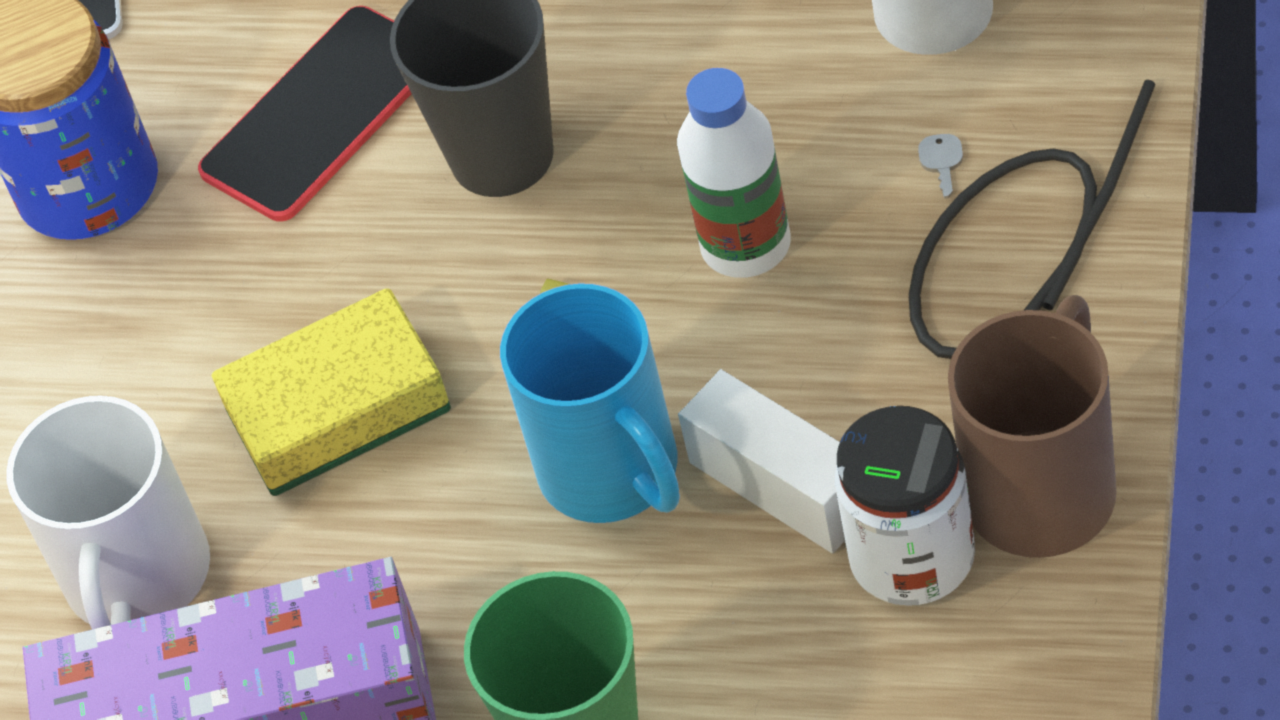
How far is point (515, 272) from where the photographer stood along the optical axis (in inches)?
76.63

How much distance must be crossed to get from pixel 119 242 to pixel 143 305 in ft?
0.163

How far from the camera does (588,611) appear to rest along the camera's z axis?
171.4cm

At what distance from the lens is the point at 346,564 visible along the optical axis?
185.1 centimetres

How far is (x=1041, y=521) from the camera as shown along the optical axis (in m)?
1.764

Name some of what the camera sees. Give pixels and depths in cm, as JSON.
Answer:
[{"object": "jar", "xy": [904, 505], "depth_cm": 170.9}, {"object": "mug", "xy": [1031, 397], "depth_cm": 180.7}]

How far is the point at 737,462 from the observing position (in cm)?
181.0

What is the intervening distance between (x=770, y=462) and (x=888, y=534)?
0.092m

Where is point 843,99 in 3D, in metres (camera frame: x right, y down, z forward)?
(0.114, -0.146, 1.984)

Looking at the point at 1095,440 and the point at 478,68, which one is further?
the point at 478,68

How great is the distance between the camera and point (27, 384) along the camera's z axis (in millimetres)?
1951

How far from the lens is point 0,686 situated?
6.030 feet

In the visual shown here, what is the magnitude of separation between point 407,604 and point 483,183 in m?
0.289

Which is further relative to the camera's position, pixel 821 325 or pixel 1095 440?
pixel 821 325

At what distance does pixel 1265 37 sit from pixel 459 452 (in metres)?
1.157

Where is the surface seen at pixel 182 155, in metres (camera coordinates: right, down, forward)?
(-0.263, -0.117, 2.031)

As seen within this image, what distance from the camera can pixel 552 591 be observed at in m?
1.708

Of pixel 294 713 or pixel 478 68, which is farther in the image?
pixel 478 68
